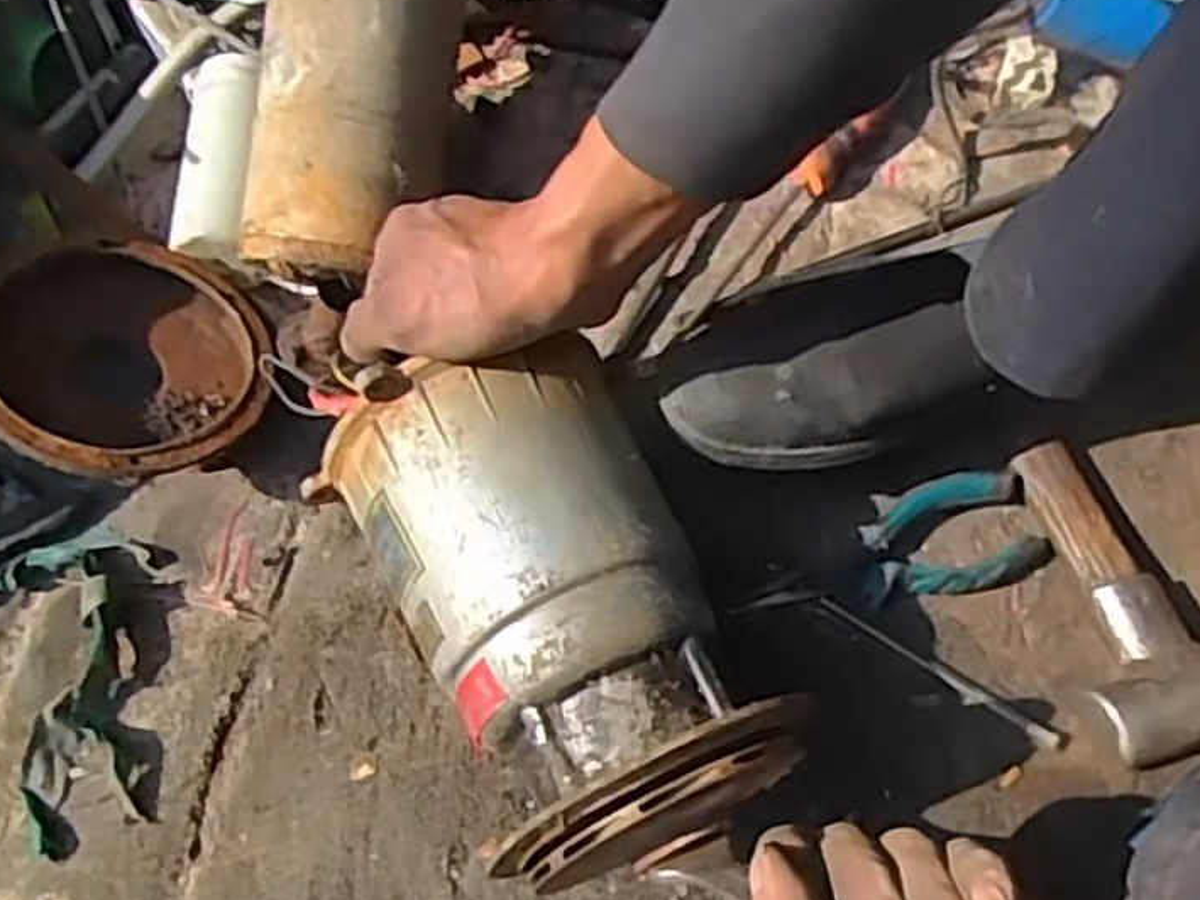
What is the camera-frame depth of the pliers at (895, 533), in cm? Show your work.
Edge pixels: (737, 612), (1053, 548)
True size across the view ≈ 16.3 cm
Size in pixels = √((1053 − 737)² + (612 − 548)²) = 322 px
Focal length ≈ 1090 px
Distance = focal length × true size ÷ size in pixels = 1090 × 16.3 ÷ 322 = 55.2 cm
